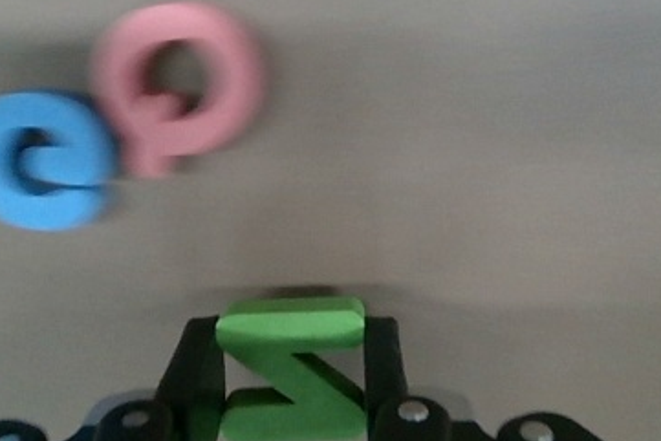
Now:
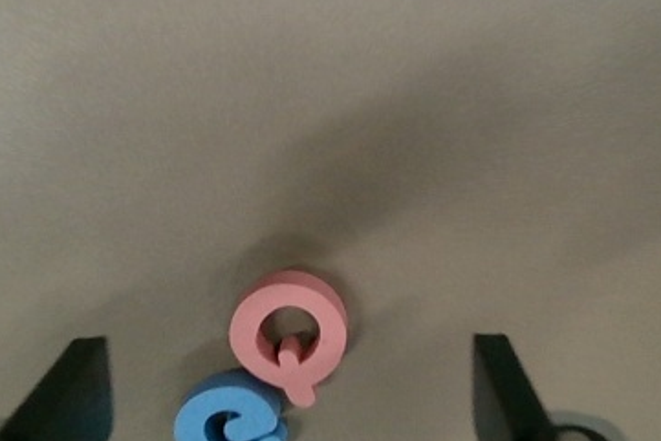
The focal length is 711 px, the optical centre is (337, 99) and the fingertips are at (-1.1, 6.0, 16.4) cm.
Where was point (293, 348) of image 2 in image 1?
[169, 102]
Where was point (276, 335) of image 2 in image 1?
[156, 82]
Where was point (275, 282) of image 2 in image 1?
[198, 5]
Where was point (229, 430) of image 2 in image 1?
[34, 157]
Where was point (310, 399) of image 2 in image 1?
[156, 173]
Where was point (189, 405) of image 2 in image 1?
[2, 99]
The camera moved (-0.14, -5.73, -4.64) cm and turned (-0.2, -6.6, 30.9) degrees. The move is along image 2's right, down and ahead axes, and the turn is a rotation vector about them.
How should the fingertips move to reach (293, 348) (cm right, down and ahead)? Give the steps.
Match in image 1: (169, 102)
Lens distortion: small
Without the rotation = (169, 102) rotated by (0.2, 6.6, -30.9) degrees = (274, 162)
Parallax in y = 162 - 348 = -186 px
Pixels from centre = 162 - 99 = 63 px
Depth = (focal length * move down - pixels from centre * move ahead) / parallax = (711 * (-5.73) - 63 * (-4.64)) / (-186) = (-4074.03 - (-292.32)) / (-186) = -3781.71 / (-186) = 20.3 cm
Right of the camera = (x - centre x) * depth / focal length = (293 - 337) * 20.3 / 711 = -1.3 cm
Down from the camera = (y - centre y) * depth / focal length = (348 - 99) * 20.3 / 711 = 7.1 cm
From the fingertips = (right, down, depth) - fingertips = (-1.3, 7.1, 20.3) - (-1.1, 6.0, 16.4) = (-0.2, 1.1, 3.9) cm
Between the fingers? no
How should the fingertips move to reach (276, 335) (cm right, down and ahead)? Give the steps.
Match in image 1: (156, 82)
Lens distortion: small
Without the rotation = (156, 82) rotated by (0.2, 6.6, -30.9) degrees = (253, 152)
Parallax in y = 152 - 335 = -183 px
Pixels from centre = 152 - 99 = 53 px
Depth = (focal length * move down - pixels from centre * move ahead) / parallax = (711 * (-5.73) - 53 * (-4.64)) / (-183) = (-4074.03 - (-245.92)) / (-183) = -3828.11 / (-183) = 20.9 cm
Right of the camera = (x - centre x) * depth / focal length = (276 - 337) * 20.9 / 711 = -1.8 cm
Down from the camera = (y - centre y) * depth / focal length = (335 - 99) * 20.9 / 711 = 6.9 cm
From the fingertips = (right, down, depth) - fingertips = (-1.8, 6.9, 20.9) - (-1.1, 6.0, 16.4) = (-0.7, 0.9, 4.5) cm
Between the fingers? no
